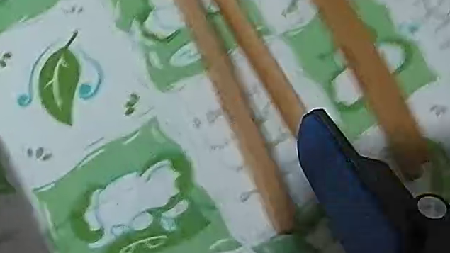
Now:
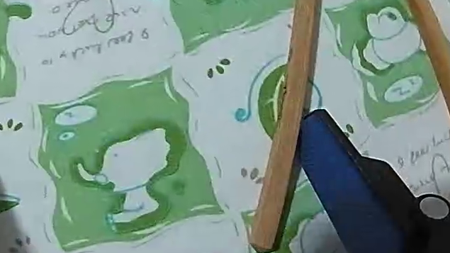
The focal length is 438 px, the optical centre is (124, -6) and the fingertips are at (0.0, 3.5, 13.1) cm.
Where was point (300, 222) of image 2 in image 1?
[91, 193]
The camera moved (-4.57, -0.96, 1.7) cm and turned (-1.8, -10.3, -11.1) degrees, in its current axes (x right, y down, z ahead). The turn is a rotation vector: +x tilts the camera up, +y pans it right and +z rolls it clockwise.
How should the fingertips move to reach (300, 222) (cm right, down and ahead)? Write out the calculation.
Same point in image 1: (91, 193)
Lens distortion: too large to triangulate
Depth ≈ 9.8 cm
Right of the camera ≈ 4.7 cm
Down from the camera ≈ 6.1 cm
Offset = (right, down, depth) - fingertips = (4.7, 6.1, 9.8) - (0.0, 3.5, 13.1) = (4.7, 2.6, -3.3) cm
Would closing now pinch that exact spot? maybe
